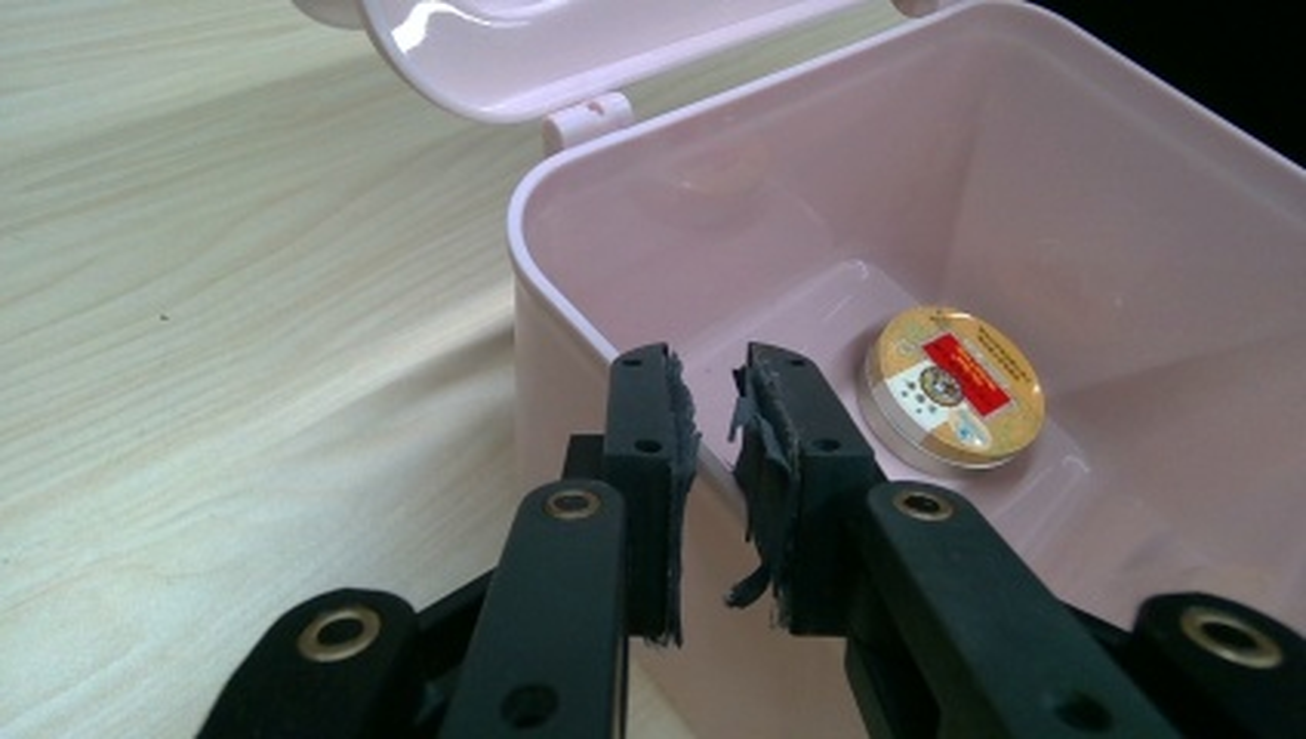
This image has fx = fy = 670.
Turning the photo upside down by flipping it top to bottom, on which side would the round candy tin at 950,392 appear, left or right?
Right
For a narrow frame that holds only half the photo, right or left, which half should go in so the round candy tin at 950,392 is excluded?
Left
